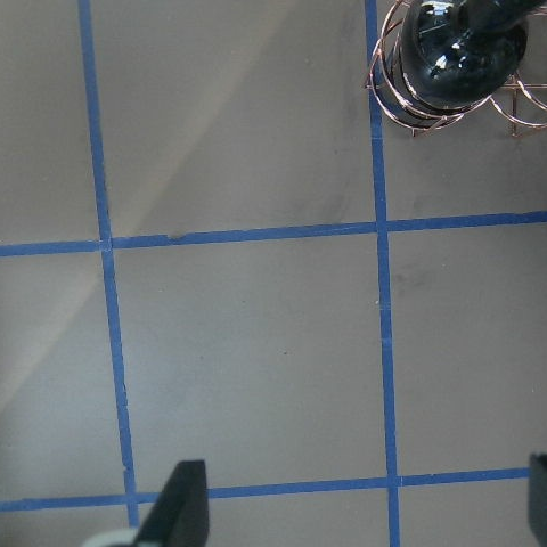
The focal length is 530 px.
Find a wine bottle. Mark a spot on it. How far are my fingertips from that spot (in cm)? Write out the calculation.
Where the fingertips would meet: pixel (365, 467), depth ≈ 16.0 cm
Wine bottle: pixel (463, 46), depth ≈ 28.0 cm
Ahead = object depth - fingertip depth = 28.0 - 16.0 = 12.0 cm
Right of the fingertips ≈ 6.0 cm
Down from the fingertips ≈ -17.9 cm
Straight-line distance = √(ahead² + right² + down²) = √(12.0² + 6.0² + (-17.9)²) = 22.4 cm
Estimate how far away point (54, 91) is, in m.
0.449
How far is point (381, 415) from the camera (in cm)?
48.7
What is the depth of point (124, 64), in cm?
44.8
